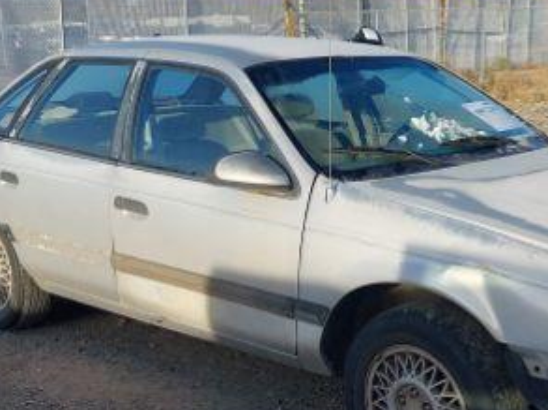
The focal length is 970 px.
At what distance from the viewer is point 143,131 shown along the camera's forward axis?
4.60 metres

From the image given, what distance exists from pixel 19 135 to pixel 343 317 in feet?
7.65

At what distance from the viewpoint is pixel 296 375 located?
483cm

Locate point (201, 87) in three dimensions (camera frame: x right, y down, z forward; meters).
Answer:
(-0.33, -0.53, 4.49)

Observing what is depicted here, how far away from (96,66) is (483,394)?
9.04 ft

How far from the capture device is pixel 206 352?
5.21 metres

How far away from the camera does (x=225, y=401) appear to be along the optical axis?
15.0 ft

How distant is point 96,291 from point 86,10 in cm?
1280

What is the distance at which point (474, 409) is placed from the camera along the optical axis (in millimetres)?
3296

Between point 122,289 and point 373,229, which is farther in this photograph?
point 122,289

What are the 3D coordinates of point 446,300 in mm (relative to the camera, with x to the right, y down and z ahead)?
(620, 343, 3457)

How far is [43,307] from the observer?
18.0 ft

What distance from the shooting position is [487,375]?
3264 mm

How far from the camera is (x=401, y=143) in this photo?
4.28 metres

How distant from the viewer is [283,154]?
399 cm

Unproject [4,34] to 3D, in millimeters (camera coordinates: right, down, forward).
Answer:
(-4356, -2755, 16294)

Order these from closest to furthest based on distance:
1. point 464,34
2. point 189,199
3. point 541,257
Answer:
point 541,257 < point 189,199 < point 464,34

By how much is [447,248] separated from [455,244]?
3cm

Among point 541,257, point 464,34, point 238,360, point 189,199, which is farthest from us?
point 464,34

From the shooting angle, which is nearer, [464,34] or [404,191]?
[404,191]

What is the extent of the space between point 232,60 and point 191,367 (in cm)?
161

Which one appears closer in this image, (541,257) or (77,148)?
(541,257)

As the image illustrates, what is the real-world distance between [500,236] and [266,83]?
1428mm
